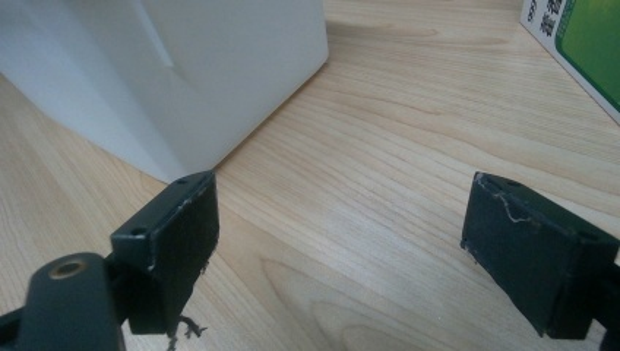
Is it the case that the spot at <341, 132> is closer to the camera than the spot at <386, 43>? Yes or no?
yes

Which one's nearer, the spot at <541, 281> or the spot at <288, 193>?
the spot at <541, 281>

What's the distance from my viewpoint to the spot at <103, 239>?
171 mm

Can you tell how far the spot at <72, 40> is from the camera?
113 mm

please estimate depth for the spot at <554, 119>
166 mm

